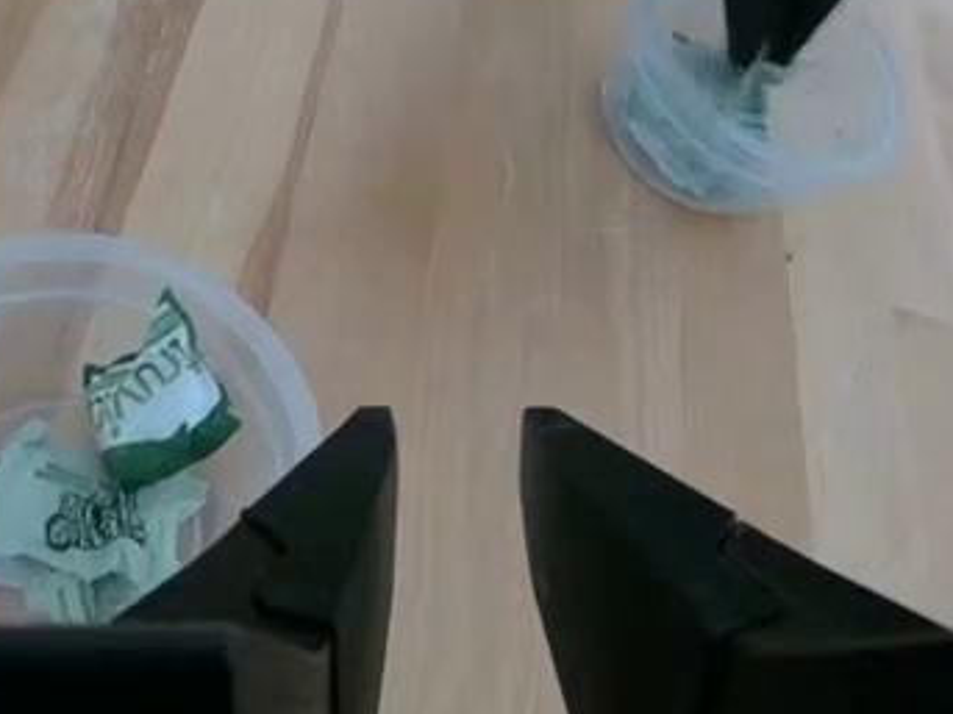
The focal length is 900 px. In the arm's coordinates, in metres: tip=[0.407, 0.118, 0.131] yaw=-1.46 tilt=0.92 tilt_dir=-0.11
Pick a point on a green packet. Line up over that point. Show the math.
Green packet: pixel (159, 404)
Where the gripper would land: (256, 635)
Gap right in the image ≈ -0.032 m
Gap up in the image ≈ 0.044 m
Image right, in the arm's axes = (cos(yaw), sin(yaw)) = (cos(-1.46), sin(-1.46)) = (0.111, -0.994)
Image up, in the arm's axes = (-sin(yaw), cos(yaw)) = (0.994, 0.111)
Move = gap right × image right + gap up × image up = -0.032 × (0.111, -0.994) + 0.044 × (0.994, 0.111) = (0.040, 0.037) m
New position = tip + move = (0.407, 0.118) + (0.040, 0.037) = (0.447, 0.155) m
Length of the move = √(0.040² + 0.037²) = 0.054 m
Lined up already (within 0.02 m)? 0.054 ≥ 0.02, so no
